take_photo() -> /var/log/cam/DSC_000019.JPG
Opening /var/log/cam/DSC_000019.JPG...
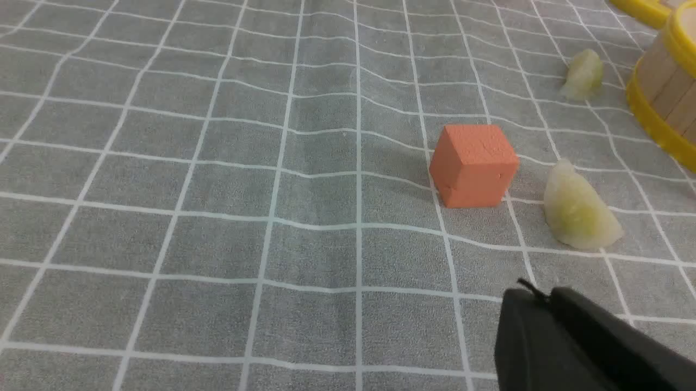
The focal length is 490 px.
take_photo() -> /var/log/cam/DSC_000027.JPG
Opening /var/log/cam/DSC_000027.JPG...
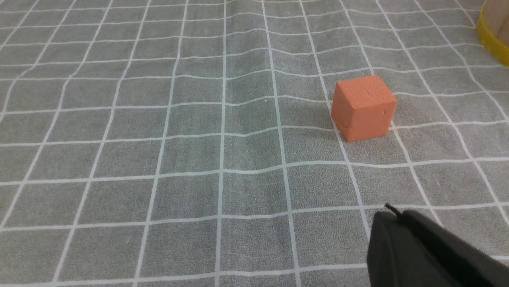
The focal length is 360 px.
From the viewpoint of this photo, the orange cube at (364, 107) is 0.264 metres away.
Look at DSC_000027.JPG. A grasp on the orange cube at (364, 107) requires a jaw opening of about 0.052 metres.
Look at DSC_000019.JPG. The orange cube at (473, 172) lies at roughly 0.268 metres from the camera.
